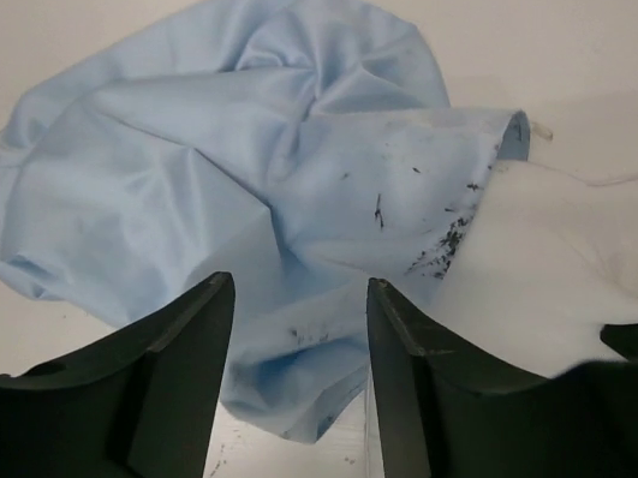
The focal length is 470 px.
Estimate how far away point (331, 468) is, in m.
0.420
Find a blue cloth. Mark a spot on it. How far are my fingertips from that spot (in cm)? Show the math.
Where the fingertips would meet: at (296, 286), depth ≈ 14.9 cm
Blue cloth: at (272, 136), depth ≈ 39.0 cm
Ahead = object depth − fingertip depth = 39.0 − 14.9 = 24.1 cm
Right of the fingertips ≈ -3.0 cm
Down from the fingertips ≈ -9.7 cm
Distance = √(ahead² + right² + down²) = √(24.1² + (-3.0)² + (-9.7)²) = 26.2 cm
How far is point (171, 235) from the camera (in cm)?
38.9
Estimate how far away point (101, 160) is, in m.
0.391
